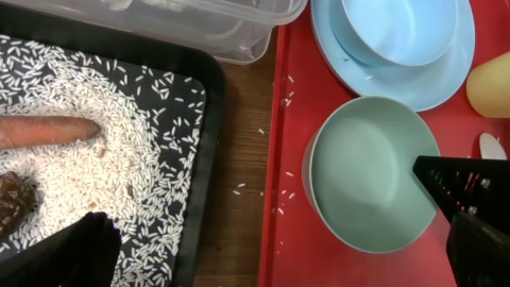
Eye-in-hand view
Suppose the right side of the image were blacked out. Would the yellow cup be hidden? yes
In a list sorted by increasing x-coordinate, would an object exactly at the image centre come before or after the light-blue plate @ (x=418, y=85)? before
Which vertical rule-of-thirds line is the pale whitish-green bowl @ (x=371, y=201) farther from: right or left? left
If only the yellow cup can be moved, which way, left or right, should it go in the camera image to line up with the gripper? left
